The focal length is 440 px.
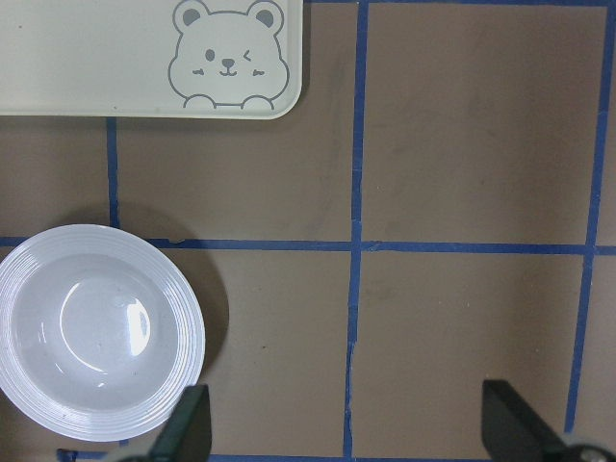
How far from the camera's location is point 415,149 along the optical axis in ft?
1.443

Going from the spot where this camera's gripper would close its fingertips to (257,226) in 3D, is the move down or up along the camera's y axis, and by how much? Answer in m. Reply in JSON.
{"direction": "up", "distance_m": 0.061}

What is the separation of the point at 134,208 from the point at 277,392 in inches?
9.59

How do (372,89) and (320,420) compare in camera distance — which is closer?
(372,89)

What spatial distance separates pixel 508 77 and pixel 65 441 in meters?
0.601

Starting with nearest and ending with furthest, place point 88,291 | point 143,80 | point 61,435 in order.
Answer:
point 143,80
point 88,291
point 61,435

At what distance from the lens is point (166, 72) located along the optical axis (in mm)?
426

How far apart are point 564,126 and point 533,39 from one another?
8.9 cm

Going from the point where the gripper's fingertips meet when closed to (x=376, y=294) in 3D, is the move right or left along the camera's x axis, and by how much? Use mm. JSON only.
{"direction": "right", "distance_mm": 55}

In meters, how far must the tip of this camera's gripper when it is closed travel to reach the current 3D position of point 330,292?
0.301

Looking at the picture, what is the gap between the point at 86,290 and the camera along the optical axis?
0.454 meters

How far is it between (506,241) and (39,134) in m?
0.479

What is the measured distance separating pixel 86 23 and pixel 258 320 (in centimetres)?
33.4

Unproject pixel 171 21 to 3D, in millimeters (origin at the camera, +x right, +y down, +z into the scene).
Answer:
(-134, -195, 420)

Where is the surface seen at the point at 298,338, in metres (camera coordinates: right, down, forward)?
(-0.016, 0.116, 0.468)

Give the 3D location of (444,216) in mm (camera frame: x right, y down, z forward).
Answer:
(132, -12, 449)

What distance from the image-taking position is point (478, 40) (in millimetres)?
425

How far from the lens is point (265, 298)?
1.515ft

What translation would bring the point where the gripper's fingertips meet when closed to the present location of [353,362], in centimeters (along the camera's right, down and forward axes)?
(3.2, 8.2, 31.2)

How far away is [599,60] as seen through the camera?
42.7 cm

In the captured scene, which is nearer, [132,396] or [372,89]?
[372,89]

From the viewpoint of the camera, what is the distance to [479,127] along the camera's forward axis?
437 millimetres

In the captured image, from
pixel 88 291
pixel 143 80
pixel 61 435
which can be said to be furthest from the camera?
pixel 61 435

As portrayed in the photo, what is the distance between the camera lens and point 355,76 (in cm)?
43.0

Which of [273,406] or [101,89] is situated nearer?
[101,89]

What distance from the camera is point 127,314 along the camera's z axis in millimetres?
459

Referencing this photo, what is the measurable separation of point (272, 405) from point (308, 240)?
0.185m
